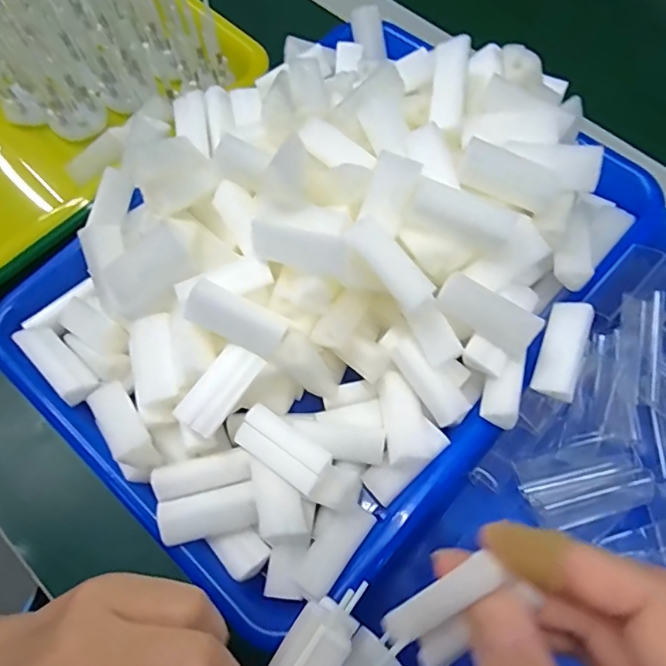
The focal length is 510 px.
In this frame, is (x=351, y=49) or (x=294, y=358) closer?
(x=294, y=358)

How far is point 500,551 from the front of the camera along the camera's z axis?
0.152 meters

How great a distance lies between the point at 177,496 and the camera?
0.792 feet

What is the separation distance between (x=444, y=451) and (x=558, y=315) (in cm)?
8.7

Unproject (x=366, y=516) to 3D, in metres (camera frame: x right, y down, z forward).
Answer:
(0.016, 0.088, 0.240)

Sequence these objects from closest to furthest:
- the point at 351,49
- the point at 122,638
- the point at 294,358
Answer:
the point at 122,638 → the point at 294,358 → the point at 351,49

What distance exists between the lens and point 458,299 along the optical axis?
239 millimetres

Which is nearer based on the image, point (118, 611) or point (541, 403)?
point (118, 611)

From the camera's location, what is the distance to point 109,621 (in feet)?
0.550

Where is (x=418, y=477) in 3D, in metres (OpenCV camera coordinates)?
(0.042, 0.070, 0.246)

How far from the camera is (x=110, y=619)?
0.168 meters

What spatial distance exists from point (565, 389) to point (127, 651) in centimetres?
20.5

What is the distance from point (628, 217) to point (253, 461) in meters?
0.250

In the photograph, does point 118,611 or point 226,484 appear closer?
point 118,611

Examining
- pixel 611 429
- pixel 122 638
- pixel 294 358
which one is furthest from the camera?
pixel 611 429

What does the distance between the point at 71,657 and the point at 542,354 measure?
22.4 cm

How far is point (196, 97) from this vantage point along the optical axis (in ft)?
0.997

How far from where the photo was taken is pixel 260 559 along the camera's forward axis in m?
0.238

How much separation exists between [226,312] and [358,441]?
0.092 m

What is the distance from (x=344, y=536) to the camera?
235 mm

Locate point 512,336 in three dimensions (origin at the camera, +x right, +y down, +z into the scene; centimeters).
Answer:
(8.5, 0.2, 24.2)

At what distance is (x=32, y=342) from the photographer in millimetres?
276

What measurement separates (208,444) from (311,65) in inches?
8.91
